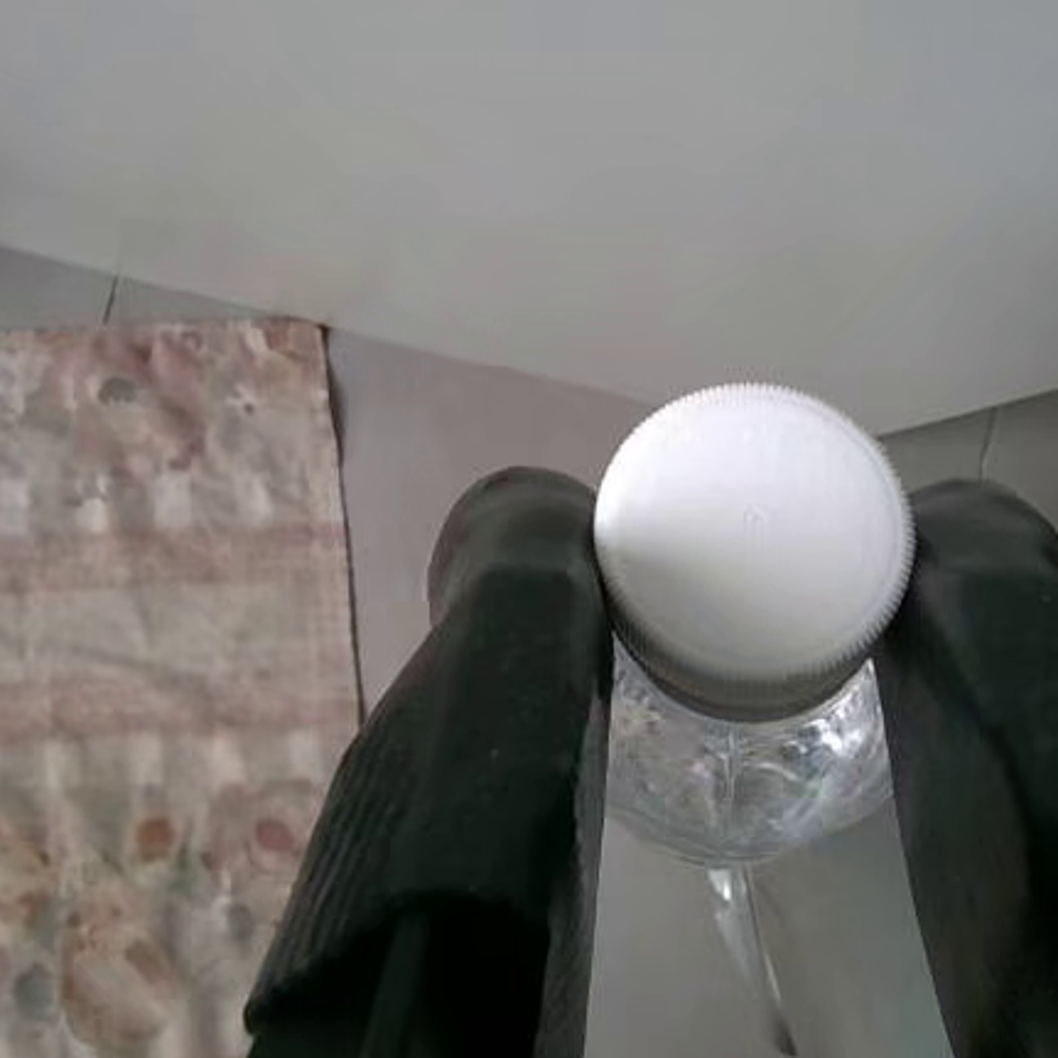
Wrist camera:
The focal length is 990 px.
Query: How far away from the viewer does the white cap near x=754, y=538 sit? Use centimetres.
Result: It's 8.1 cm away.
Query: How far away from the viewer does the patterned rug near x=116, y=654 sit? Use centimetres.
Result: It's 63.6 cm away.
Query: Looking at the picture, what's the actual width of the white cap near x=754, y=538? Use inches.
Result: roughly 1.1 in
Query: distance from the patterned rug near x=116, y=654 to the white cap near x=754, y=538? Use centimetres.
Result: Roughly 67.1 cm in a straight line.
